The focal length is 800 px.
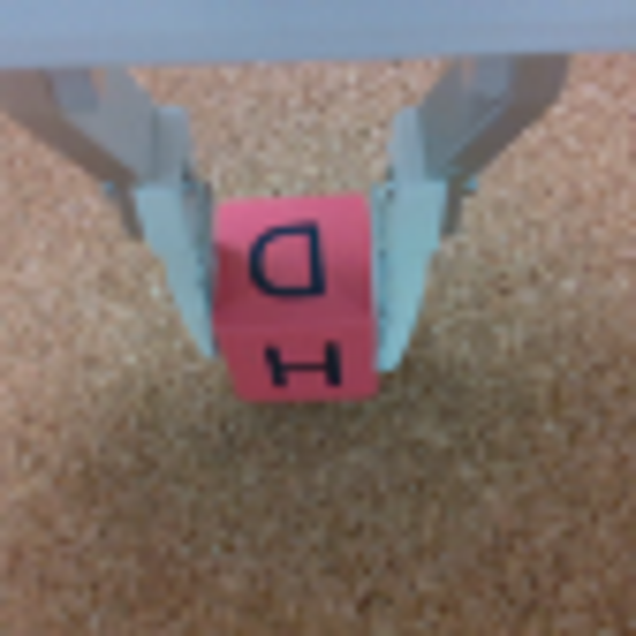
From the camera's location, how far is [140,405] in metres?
0.199

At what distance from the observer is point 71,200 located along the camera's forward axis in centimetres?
23.5

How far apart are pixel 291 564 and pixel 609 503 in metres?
0.071

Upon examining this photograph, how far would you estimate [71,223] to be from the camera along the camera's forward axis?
230 millimetres

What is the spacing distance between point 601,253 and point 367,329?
3.14 inches

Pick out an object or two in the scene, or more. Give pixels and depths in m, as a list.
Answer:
- pink block [306, 306]: 0.164 m

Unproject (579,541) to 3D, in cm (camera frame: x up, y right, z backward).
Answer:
(-4.8, 5.4, -17.2)

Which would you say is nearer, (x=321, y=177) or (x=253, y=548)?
(x=253, y=548)

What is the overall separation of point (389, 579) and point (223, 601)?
0.036 m

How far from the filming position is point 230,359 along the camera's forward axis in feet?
0.587

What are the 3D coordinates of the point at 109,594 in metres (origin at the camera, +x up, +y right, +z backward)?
(-0.060, -0.047, -0.176)

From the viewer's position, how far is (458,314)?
20.3 centimetres

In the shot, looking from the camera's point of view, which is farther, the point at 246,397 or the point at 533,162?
the point at 533,162

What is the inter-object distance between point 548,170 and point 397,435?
9.0 cm

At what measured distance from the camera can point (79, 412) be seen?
199 mm

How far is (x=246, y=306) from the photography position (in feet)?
0.542

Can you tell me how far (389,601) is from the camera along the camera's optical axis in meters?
0.170

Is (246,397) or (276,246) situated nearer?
(276,246)
